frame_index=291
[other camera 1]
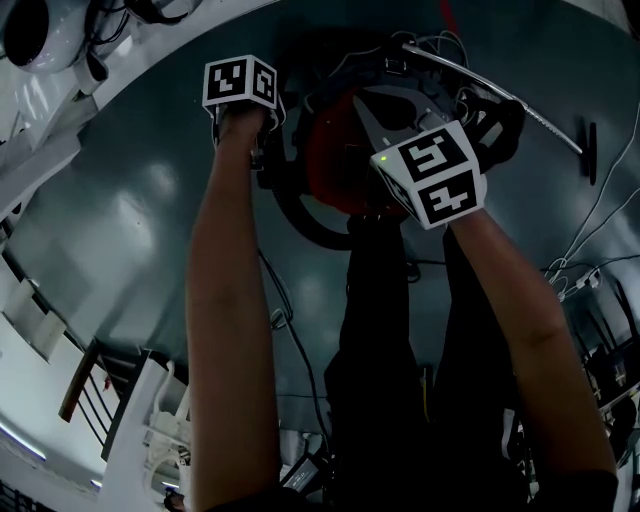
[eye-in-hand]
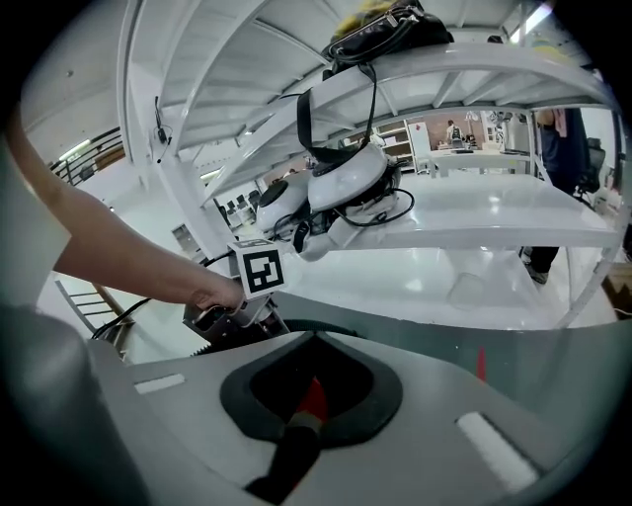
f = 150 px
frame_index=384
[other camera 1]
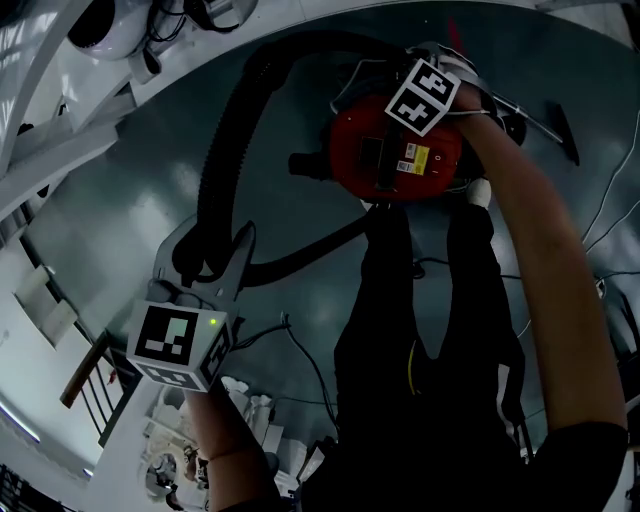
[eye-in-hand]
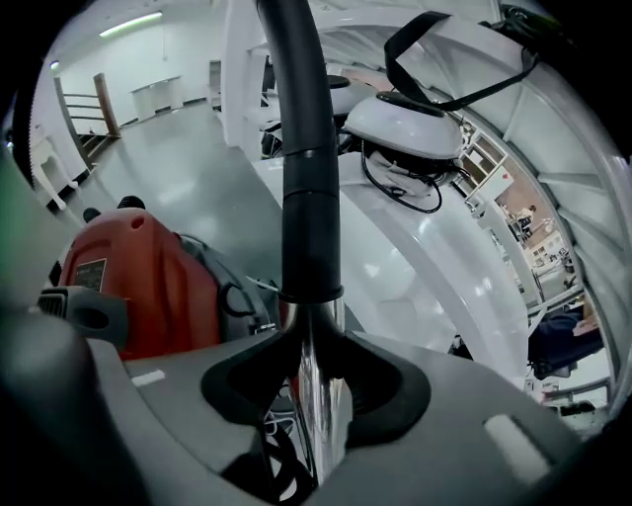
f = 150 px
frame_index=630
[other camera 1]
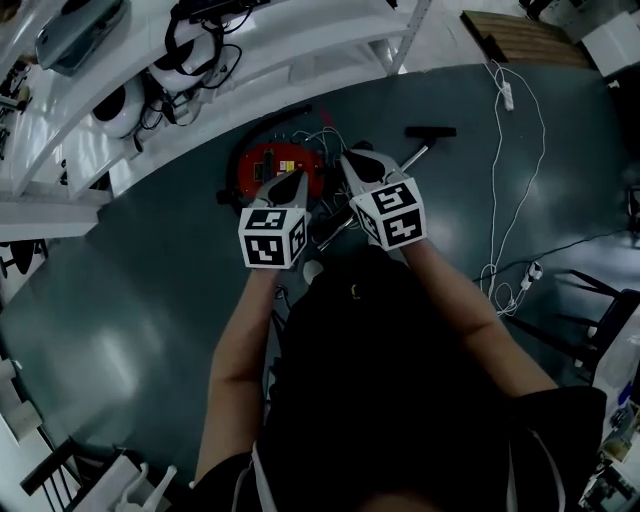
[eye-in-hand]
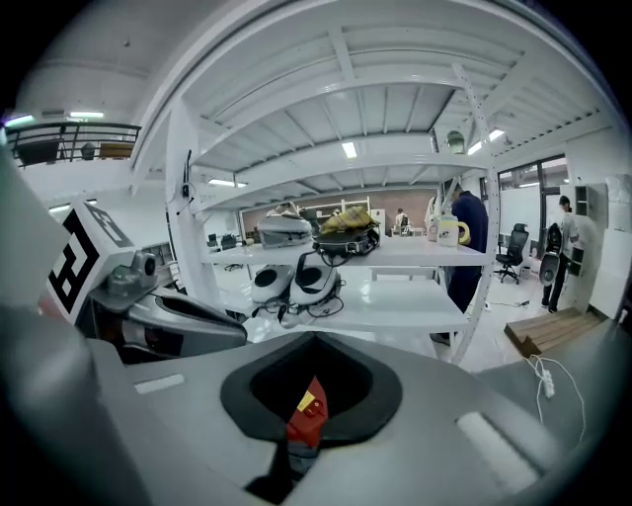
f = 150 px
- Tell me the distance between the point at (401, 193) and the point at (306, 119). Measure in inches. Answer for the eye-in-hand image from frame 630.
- 198.2 inches
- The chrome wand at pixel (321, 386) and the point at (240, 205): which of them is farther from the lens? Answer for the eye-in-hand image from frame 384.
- The point at (240, 205)
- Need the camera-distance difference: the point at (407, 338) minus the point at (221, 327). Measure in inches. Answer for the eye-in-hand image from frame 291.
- 10.5 inches
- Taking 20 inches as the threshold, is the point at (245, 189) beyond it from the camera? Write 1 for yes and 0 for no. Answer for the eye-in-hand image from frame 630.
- 1
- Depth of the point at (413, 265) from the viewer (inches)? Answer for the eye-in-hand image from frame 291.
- 32.0 inches
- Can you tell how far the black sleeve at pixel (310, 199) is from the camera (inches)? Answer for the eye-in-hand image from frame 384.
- 3.0 inches
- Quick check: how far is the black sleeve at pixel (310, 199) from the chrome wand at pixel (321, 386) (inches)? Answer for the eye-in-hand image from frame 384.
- 4.4 inches
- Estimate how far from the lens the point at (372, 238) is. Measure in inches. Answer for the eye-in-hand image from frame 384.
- 35.0 inches
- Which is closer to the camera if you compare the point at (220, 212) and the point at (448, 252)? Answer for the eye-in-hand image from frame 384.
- The point at (448, 252)
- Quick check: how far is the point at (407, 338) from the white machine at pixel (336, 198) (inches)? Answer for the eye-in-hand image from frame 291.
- 20.2 inches
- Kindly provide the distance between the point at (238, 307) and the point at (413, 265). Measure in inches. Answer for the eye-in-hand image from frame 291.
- 37.1 inches
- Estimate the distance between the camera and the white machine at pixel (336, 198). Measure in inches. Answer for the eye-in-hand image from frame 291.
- 15.7 inches
